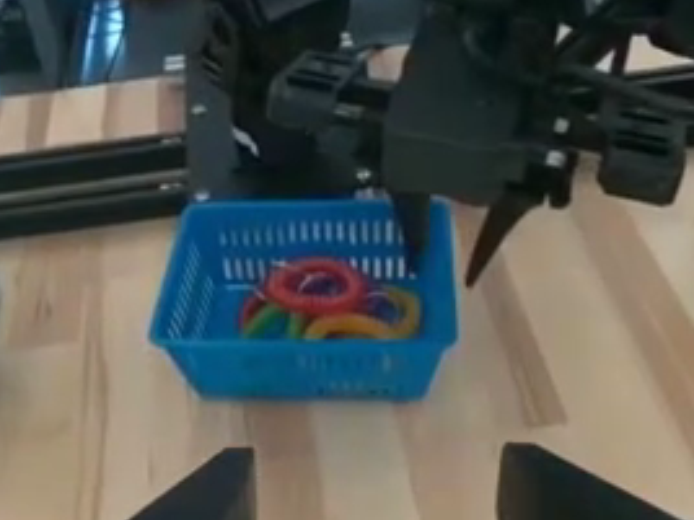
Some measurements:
If I drew a straight line from the spot at [374, 265] to the spot at [286, 479], how long would it be? Give it in centimeters.
=> 14.9 cm
Depth of the spot at [374, 265] from the viewer? Give it in centimeters.
=> 50.7 cm
Which object has the greater depth, the spot at [470, 223] or the spot at [172, 316]?
=> the spot at [470, 223]
Relative to the camera, is the spot at [340, 174] nearer than the spot at [286, 479]? Reply YES or NO.
=> NO
Depth reading at the spot at [143, 270]? Give it in centimeters.
=> 53.9 cm
